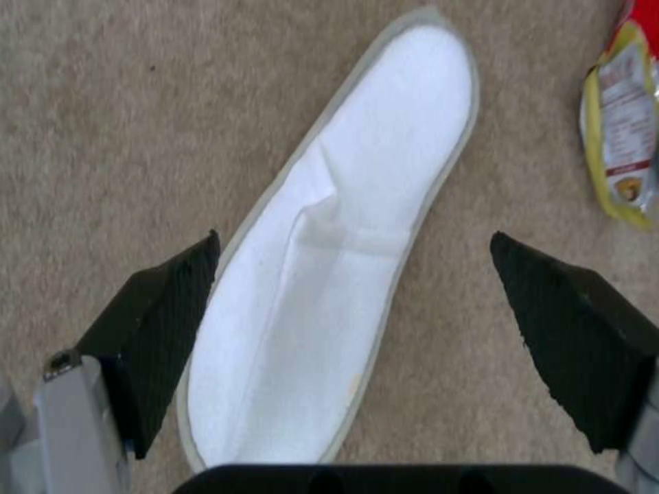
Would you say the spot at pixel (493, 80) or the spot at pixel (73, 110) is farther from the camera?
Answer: the spot at pixel (493, 80)
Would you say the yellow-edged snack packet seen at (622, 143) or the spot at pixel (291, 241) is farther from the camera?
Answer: the yellow-edged snack packet seen at (622, 143)
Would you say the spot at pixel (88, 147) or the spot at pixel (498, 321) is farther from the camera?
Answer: the spot at pixel (498, 321)
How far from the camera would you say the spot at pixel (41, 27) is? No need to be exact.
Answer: around 21 cm
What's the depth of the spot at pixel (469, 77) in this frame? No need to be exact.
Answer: around 24 cm
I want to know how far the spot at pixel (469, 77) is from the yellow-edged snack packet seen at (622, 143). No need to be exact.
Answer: around 12 cm
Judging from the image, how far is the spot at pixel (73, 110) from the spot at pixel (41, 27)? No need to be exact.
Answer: around 5 cm
